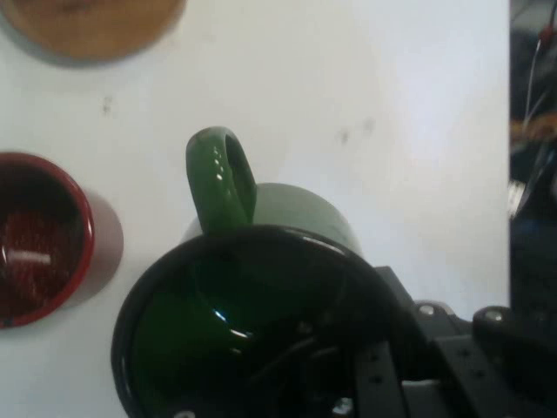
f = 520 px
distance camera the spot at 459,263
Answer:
16.4 inches
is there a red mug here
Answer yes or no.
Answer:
yes
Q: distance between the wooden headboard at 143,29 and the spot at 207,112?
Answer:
There isn't a wooden headboard in this view.
